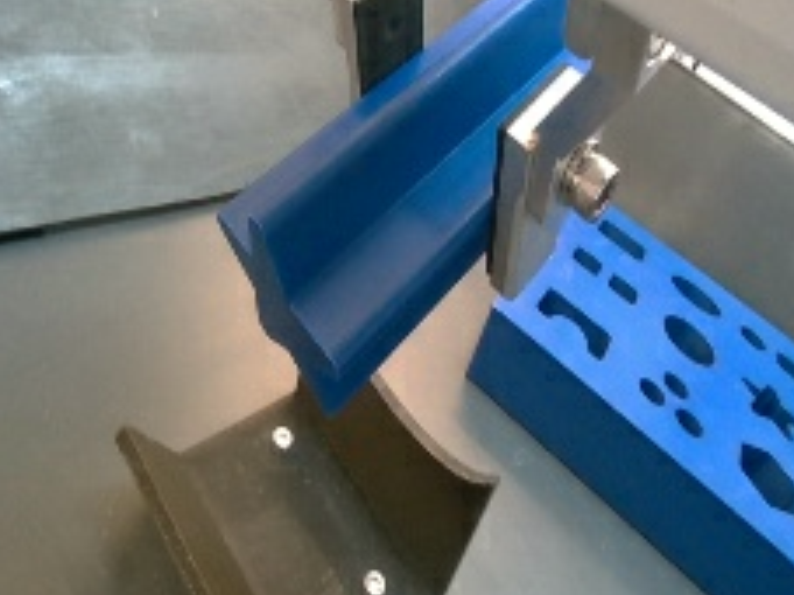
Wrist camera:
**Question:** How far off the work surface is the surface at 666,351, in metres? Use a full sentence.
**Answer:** Relative to the work surface, the height of the surface at 666,351 is 0.050 m.

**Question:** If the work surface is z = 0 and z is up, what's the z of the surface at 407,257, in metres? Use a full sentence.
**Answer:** The surface at 407,257 is 0.172 m above the work surface.

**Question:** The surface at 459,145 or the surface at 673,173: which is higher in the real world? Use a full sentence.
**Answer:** Of the surface at 459,145 and the surface at 673,173, the surface at 459,145 is higher.

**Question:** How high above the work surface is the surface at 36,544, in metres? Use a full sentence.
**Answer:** Relative to the work surface, the height of the surface at 36,544 is 0.000 m.

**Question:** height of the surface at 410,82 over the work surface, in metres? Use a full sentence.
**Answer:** Measured up from the work surface, the surface at 410,82 is at 0.191 m.

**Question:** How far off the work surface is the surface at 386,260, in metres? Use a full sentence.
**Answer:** Measured up from the work surface, the surface at 386,260 is at 0.169 m.

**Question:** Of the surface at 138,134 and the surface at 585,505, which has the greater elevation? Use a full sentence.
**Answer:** The one that's higher is the surface at 138,134.

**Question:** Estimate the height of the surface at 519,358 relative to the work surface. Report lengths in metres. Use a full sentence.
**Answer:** Relative to the work surface, the height of the surface at 519,358 is 0.034 m.

